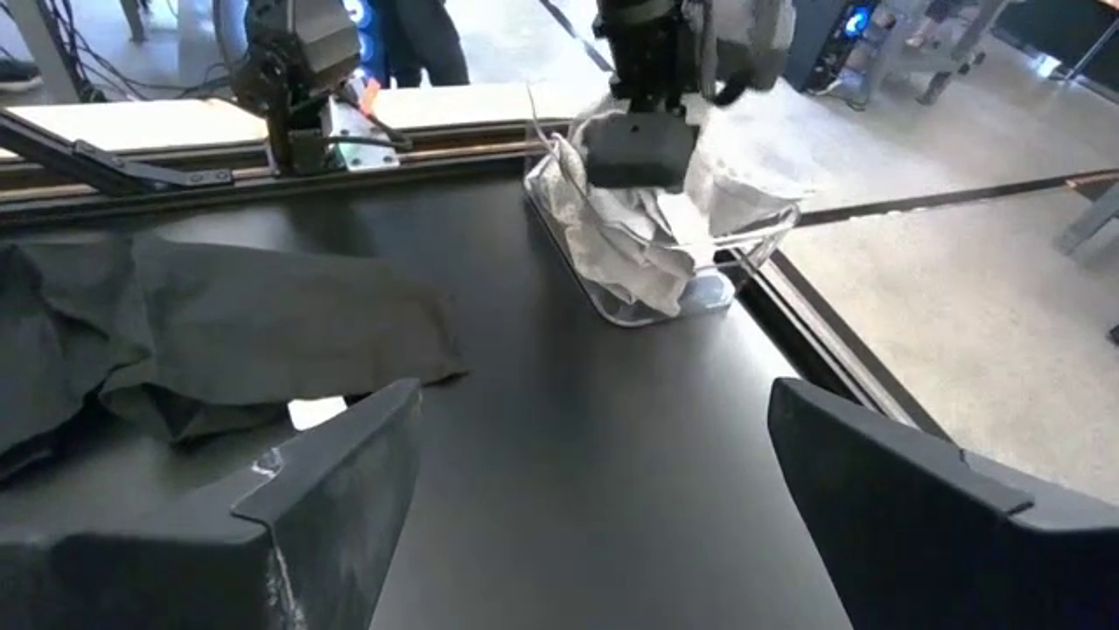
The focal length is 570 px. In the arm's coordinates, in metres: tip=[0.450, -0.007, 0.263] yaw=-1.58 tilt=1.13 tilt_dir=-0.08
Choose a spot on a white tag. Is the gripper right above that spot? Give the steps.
White tag: pixel (301, 412)
Spot straight below the gripper: below the picture
Offset right in the picture ~ -0.147 m
Offset up in the picture ~ 0.153 m
Picture right, in the arm's axes = (cos(yaw), sin(yaw)) = (cos(-1.58), sin(-1.58)) = (-0.009, -1.000)
Picture up, in the arm's axes = (-sin(yaw), cos(yaw)) = (1.000, -0.009)
Move = offset right * picture right + offset up * picture up = -0.147 * (-0.009, -1.000) + 0.153 * (1.000, -0.009) = (0.154, 0.146) m
Target = tip + move = (0.450, -0.007) + (0.154, 0.146) = (0.604, 0.139) m
Distance to move = sqrt(0.154**2 + 0.146**2) = 0.212 m
Lined up (within 0.02 m)? 0.212 >= 0.02, so no
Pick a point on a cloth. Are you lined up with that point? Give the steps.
Cloth: pixel (172, 331)
Spot straight below the gripper: below the picture
Offset right in the picture ~ -0.221 m
Offset up in the picture ~ 0.168 m
Picture right, in the arm's axes = (cos(yaw), sin(yaw)) = (cos(-1.58), sin(-1.58)) = (-0.009, -1.000)
Picture up, in the arm's axes = (-sin(yaw), cos(yaw)) = (1.000, -0.009)
Move = offset right * picture right + offset up * picture up = -0.221 * (-0.009, -1.000) + 0.168 * (1.000, -0.009) = (0.170, 0.219) m
Target = tip + move = (0.450, -0.007) + (0.170, 0.219) = (0.620, 0.212) m
Distance to move = sqrt(0.170**2 + 0.219**2) = 0.277 m
Lined up (within 0.02 m)? 0.277 >= 0.02, so no
